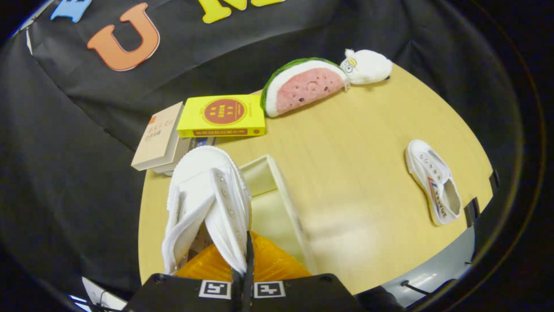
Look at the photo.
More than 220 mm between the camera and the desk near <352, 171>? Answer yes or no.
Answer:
Yes.
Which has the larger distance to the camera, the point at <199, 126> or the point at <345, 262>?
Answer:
The point at <199, 126>.
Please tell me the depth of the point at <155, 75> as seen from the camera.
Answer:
~564 mm.
